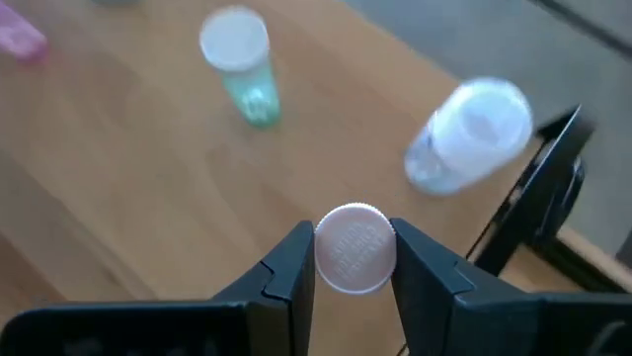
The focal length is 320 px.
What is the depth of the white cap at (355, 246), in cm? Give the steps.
True size ≈ 2.7 cm
Opposite edges: (355, 203), (355, 294)
Size in pixels = 294 - 203 = 91 px
Depth = focal length · true size / size in pixels = 320 · 2.7 / 91 = 9.5 cm
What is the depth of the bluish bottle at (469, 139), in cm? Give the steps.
True size ≈ 3.2 cm
Opposite edges: (438, 108), (498, 168)
Size in pixels = √((498 - 438)² + (168 - 108)²) = 85 px
Depth = focal length · true size / size in pixels = 320 · 3.2 / 85 = 12.0 cm
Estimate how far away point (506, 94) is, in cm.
11.1
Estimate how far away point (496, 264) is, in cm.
13.1
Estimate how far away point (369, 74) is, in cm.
18.7
